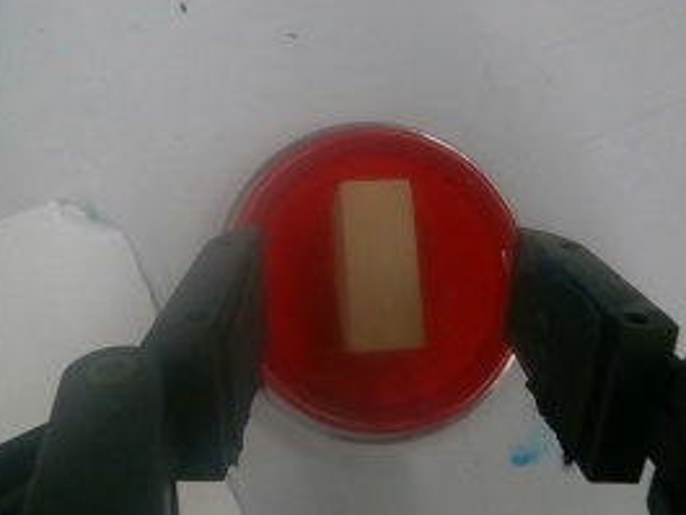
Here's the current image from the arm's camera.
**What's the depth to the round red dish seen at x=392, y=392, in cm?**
13.6 cm

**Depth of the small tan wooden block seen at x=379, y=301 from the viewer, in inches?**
4.6 in

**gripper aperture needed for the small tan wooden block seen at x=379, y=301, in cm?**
1.7 cm

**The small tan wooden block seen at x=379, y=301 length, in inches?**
1.4 in

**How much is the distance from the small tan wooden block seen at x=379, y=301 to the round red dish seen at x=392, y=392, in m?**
0.032 m

